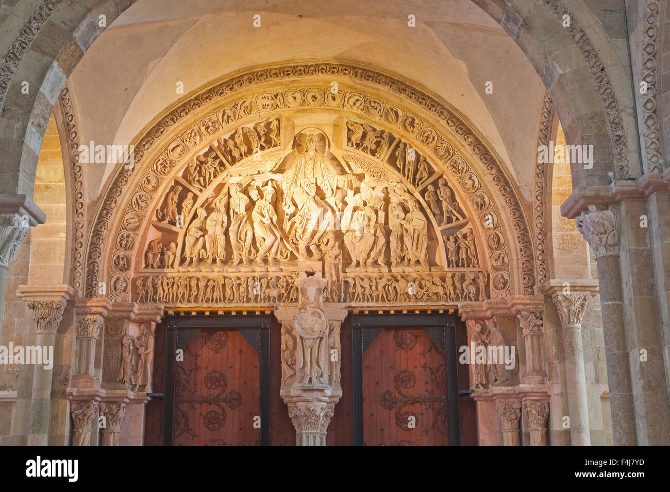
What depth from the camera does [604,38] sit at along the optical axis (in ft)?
24.0

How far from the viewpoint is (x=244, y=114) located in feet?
38.2

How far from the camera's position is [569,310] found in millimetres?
10094

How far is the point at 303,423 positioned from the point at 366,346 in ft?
4.59

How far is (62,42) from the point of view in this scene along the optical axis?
7379mm

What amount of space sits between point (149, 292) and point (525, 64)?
5.68m

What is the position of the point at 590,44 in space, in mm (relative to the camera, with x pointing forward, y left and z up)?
(7312, -2272, 1796)

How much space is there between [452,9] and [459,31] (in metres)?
0.42

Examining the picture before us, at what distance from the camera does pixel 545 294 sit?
10477mm

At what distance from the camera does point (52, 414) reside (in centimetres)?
984

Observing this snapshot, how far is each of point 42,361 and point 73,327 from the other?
609 millimetres

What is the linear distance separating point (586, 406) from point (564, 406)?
270 mm

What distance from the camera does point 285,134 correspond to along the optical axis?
38.5ft

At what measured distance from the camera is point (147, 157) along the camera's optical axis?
11227 mm

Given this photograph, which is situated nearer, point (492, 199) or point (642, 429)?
point (642, 429)

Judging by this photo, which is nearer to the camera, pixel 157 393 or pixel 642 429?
pixel 642 429

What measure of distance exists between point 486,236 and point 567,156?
150 cm

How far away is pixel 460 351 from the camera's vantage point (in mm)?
11031

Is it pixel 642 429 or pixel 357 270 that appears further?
pixel 357 270

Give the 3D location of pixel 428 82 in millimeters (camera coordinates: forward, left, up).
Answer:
(11242, -1270, 2240)

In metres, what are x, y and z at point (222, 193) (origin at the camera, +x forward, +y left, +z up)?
(11.55, 1.57, 0.74)
